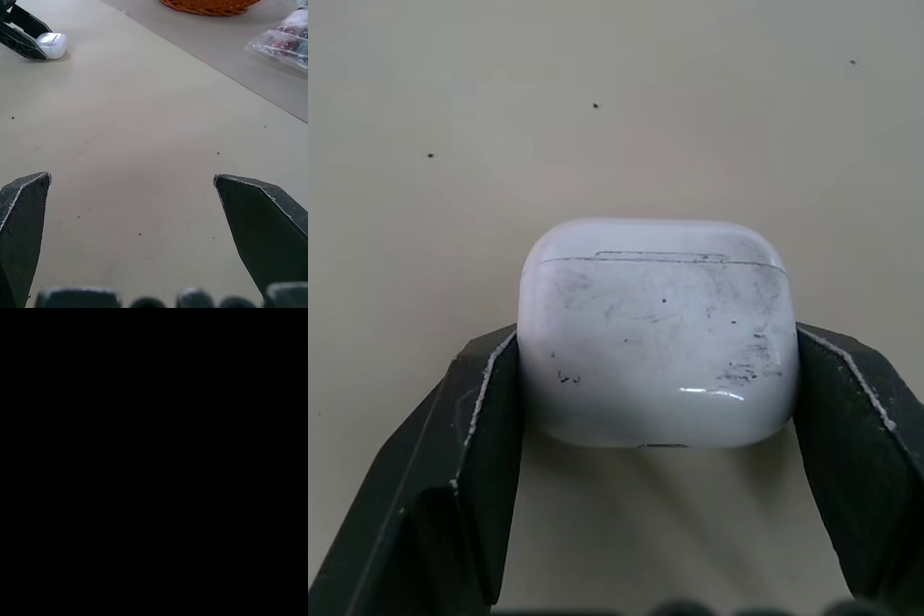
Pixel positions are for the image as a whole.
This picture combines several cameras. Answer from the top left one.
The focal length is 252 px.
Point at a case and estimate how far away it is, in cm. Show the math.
Pixel: (51, 45)
Edges: (39, 46), (66, 46)
Size in the image = 66 - 39 = 27 px
Real size ≈ 3.6 cm
Distance = focal length · real size / size in the image = 252 · 3.6 / 27 = 33.6 cm
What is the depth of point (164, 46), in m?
0.383
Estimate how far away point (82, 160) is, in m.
0.223
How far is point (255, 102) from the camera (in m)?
0.295
